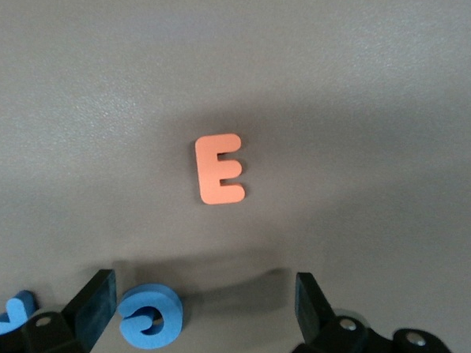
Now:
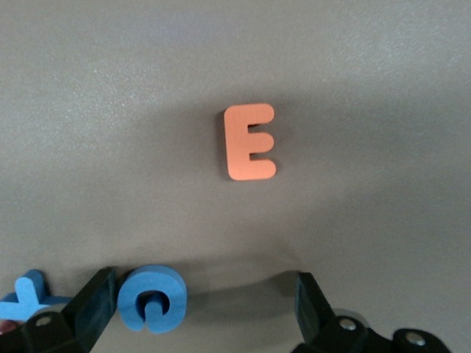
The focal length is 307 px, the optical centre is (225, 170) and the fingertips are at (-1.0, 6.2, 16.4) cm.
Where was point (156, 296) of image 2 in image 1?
[151, 312]
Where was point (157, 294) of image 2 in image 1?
[152, 310]
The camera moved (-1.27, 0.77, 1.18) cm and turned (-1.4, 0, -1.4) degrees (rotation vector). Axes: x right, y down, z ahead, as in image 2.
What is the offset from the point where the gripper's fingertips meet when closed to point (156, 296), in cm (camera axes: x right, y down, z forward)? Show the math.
In image 1: (151, 312)
Lens distortion: small
Without the rotation = (151, 312) rotated by (1.4, 0, 1.4) degrees = (148, 301)
Shift in x = 148 − 156 = -8 px, too small to triangulate
Estimated depth ≈ 14.4 cm
Right of the camera = (x − centre x) × depth / focal length = (156 − 225) × 14.4 / 307 = -3.2 cm
Down from the camera = (y − centre y) × depth / focal length = (296 − 170) × 14.4 / 307 = 5.9 cm
From the fingertips = (right, down, depth) − fingertips = (-3.2, 5.9, 14.4) − (-1.0, 6.2, 16.4) = (-2.2, -0.3, -2.0) cm
If I closed now, would that point be between the fingertips? maybe
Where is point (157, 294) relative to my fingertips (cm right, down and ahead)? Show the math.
In image 1: (152, 310)
Lens distortion: small
Without the rotation = (152, 310) rotated by (1.4, 0, 1.4) degrees = (150, 299)
Shift in x = 150 − 157 = -7 px, too small to triangulate
Estimated depth ≈ 14.5 cm
Right of the camera = (x − centre x) × depth / focal length = (157 − 225) × 14.5 / 307 = -3.2 cm
Down from the camera = (y − centre y) × depth / focal length = (294 − 170) × 14.5 / 307 = 5.9 cm
From the fingertips = (right, down, depth) − fingertips = (-3.2, 5.9, 14.5) − (-1.0, 6.2, 16.4) = (-2.2, -0.3, -1.9) cm
If I closed now, would that point be between the fingertips? maybe
